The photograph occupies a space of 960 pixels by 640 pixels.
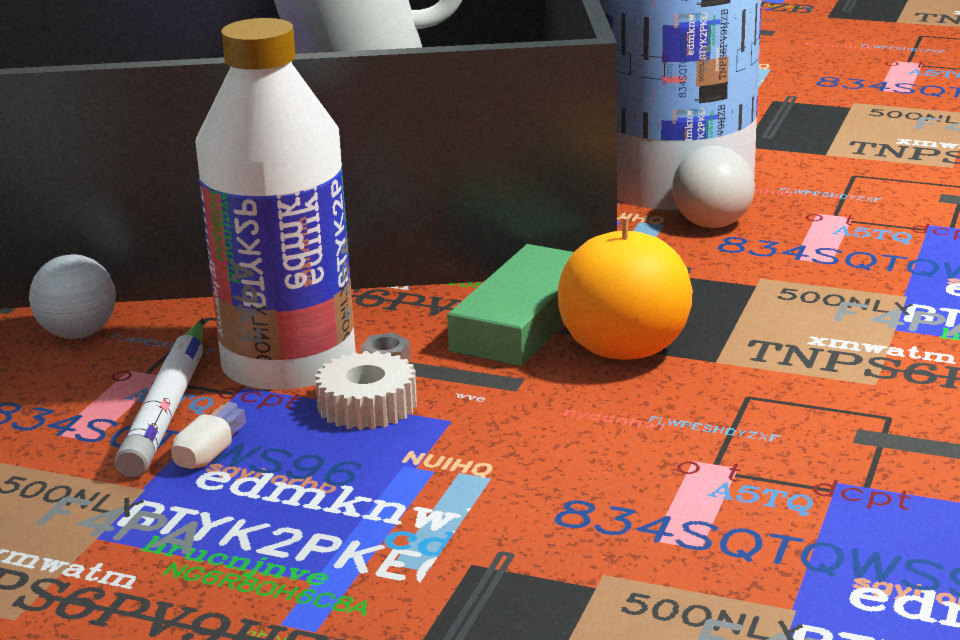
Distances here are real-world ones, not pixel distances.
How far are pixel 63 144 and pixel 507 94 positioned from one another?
0.211m

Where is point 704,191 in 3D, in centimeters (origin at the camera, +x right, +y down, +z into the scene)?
(11.5, -6.6, 89.1)

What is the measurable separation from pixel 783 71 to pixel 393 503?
55.8cm

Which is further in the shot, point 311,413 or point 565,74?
point 565,74

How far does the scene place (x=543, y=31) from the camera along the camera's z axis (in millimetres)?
1113

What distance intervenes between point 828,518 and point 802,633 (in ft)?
0.245

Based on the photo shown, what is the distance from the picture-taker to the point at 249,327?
2.502 ft

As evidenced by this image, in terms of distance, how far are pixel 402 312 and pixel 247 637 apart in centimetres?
25.8

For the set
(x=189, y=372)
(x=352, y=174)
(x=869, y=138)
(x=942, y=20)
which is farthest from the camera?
(x=942, y=20)

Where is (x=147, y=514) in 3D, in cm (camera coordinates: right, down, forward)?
(-13.1, 7.7, 68.7)

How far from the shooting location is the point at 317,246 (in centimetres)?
75.1

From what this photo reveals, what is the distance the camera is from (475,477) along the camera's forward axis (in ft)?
2.306

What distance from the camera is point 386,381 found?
74.6 cm

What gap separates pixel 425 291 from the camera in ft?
2.819

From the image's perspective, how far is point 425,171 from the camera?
839 millimetres

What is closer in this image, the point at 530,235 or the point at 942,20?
the point at 530,235

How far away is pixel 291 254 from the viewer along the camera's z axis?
0.746m

